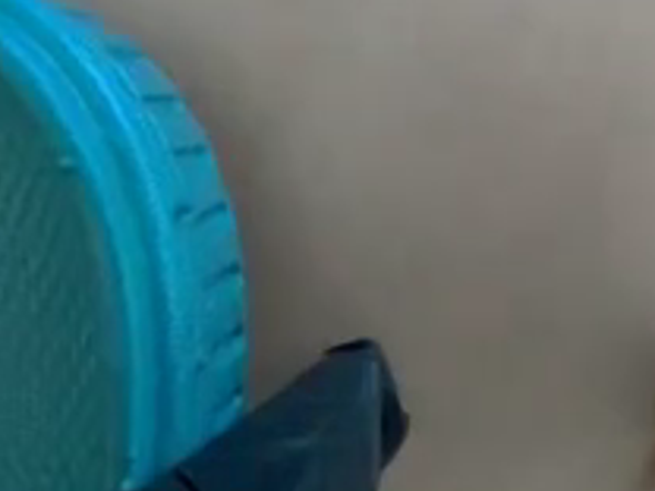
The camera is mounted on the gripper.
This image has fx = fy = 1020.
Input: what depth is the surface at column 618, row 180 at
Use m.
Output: The camera is 0.10 m from the surface at column 618, row 180.
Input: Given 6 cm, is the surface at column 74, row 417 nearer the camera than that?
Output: No
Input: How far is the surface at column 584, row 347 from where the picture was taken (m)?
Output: It's 0.10 m away.
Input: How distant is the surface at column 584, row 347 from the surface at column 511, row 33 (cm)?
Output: approx 3 cm
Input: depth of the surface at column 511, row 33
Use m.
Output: Maybe 0.10 m.
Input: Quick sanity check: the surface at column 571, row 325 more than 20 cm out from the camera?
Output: No
